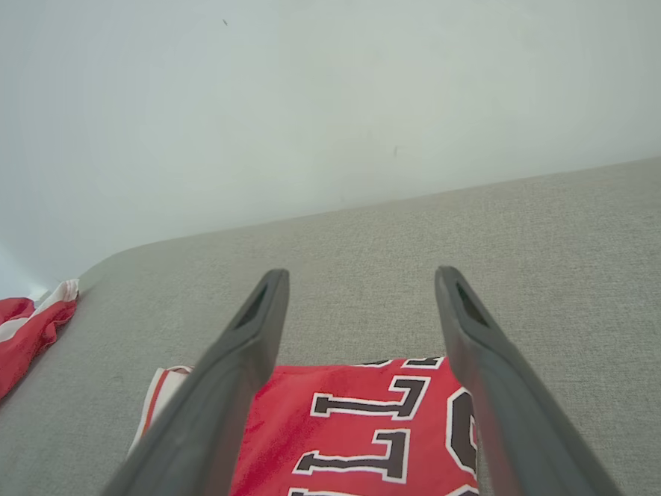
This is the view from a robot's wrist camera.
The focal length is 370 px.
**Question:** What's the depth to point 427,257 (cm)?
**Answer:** 33.5cm

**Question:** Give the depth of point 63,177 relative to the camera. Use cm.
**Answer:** 84.4cm

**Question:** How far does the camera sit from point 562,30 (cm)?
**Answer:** 44.0cm

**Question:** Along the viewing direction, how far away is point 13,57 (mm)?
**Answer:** 703mm

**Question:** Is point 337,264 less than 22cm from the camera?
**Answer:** no

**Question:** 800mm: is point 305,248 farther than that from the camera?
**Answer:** no

